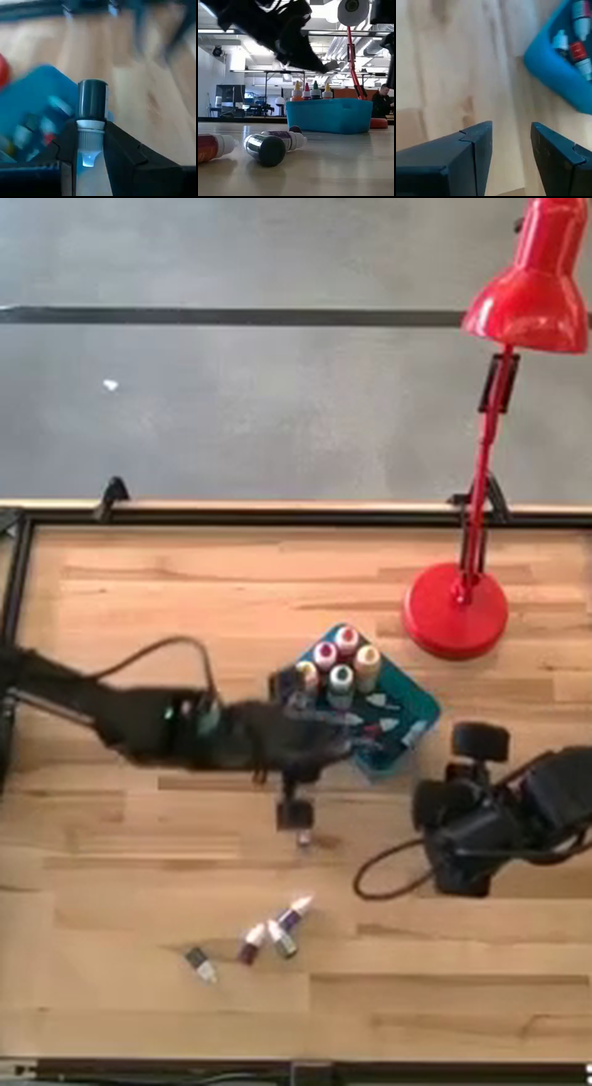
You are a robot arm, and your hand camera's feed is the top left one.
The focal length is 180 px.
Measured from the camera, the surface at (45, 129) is 22.8 centimeters away.
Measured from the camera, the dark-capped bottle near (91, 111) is 9.8 centimeters away.
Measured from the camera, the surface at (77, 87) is 20.4 centimeters away.
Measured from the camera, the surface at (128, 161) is 6.6 centimeters away.
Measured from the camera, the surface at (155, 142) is 22.4 centimeters away.
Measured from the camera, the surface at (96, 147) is 9.6 centimeters away.
